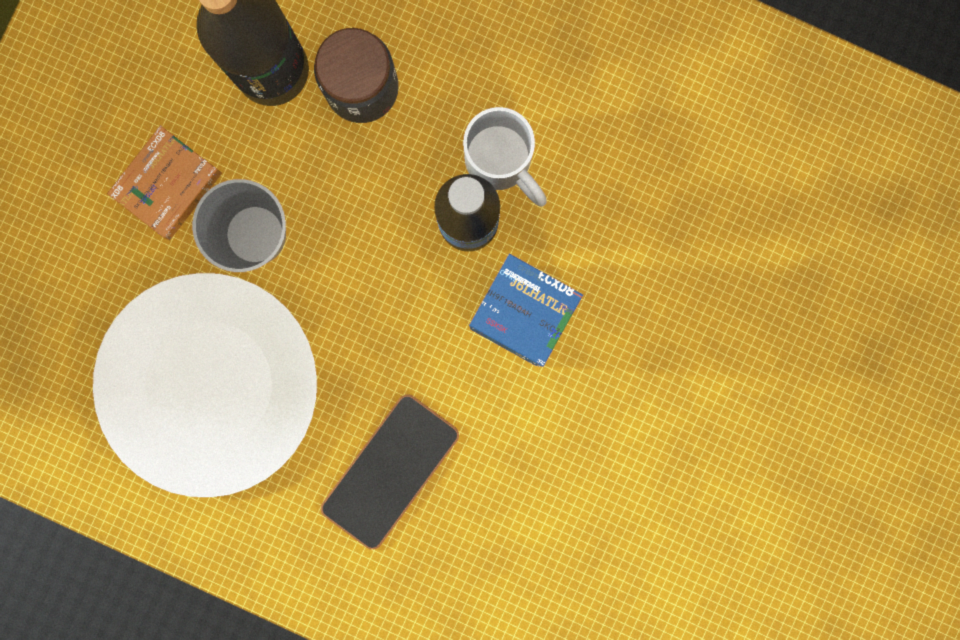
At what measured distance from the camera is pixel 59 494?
1407mm

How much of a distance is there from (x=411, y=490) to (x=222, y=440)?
0.195m

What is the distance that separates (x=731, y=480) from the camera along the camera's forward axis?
1.407m

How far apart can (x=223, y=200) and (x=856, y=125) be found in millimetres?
633

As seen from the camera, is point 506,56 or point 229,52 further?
point 506,56

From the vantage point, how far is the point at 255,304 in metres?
1.396

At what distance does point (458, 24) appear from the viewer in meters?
1.420

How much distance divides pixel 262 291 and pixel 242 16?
31.5 cm

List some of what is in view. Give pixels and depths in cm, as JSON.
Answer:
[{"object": "phone", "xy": [389, 471], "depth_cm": 139.9}, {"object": "mug", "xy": [502, 151], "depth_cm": 141.2}]

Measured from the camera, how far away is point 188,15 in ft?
4.660

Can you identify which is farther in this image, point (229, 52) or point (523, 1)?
point (523, 1)

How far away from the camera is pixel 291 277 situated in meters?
1.413

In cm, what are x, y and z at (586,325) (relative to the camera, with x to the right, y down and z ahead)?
(10.7, 0.6, 141.2)

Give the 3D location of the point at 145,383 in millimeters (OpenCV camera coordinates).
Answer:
(-334, 63, 1406)

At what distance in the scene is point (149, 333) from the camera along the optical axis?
140.2 centimetres

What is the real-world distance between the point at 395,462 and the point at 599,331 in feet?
0.793

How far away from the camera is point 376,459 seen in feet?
4.592
